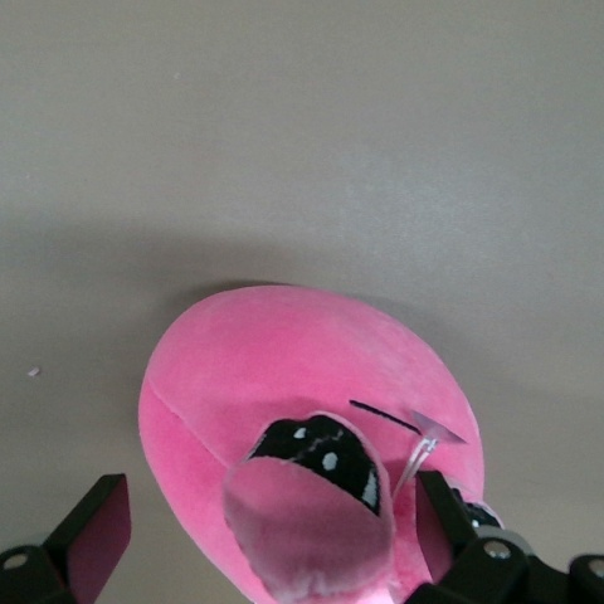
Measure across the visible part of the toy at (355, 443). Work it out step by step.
Physical size ~ 14.7 cm
Edge pixels: (144, 447), (480, 441)
Size in pixels = sqrt((480 - 144)**2 + (447 - 441)**2) = 336 px
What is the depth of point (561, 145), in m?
0.295
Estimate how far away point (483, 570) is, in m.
0.097
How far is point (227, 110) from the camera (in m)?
0.289
